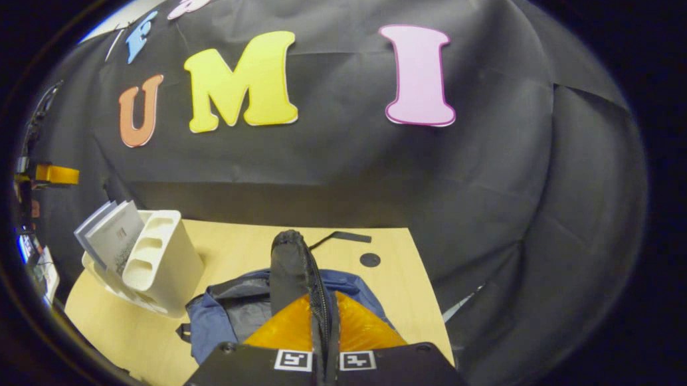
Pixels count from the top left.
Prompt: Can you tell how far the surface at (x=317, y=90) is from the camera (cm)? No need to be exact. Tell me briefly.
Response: Maybe 49 cm.

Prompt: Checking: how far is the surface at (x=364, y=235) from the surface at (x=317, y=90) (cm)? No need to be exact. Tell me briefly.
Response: 48 cm

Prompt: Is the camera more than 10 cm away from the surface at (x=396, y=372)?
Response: No.

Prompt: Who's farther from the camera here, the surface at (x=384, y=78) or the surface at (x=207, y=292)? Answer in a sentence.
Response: It would be the surface at (x=384, y=78).

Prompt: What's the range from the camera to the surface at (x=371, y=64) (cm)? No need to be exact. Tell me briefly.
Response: 45 cm from the camera.

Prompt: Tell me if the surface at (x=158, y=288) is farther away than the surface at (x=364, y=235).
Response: No.

